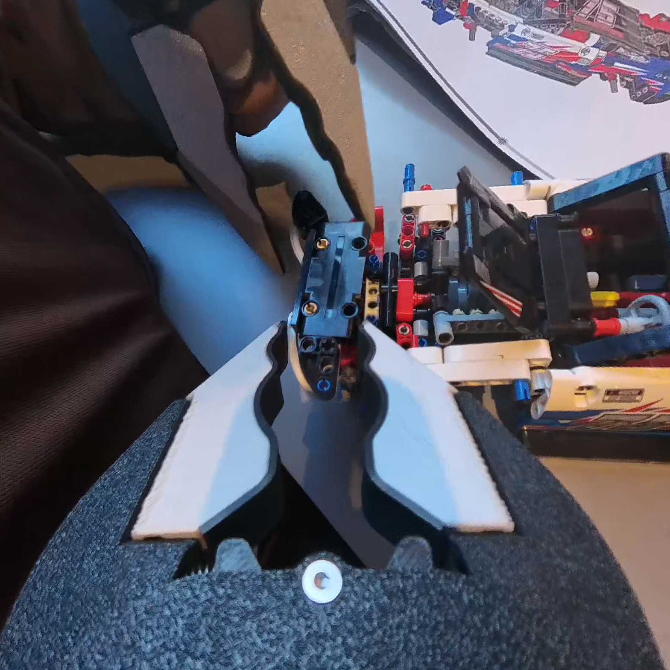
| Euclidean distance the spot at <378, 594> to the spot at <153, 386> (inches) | 6.1 |
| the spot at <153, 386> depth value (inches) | 6.6 |
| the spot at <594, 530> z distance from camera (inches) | 2.5 |
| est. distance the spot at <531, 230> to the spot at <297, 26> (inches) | 4.9 |
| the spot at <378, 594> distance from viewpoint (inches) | 1.9 |
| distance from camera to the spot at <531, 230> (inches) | 6.0 |
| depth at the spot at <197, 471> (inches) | 2.8 |
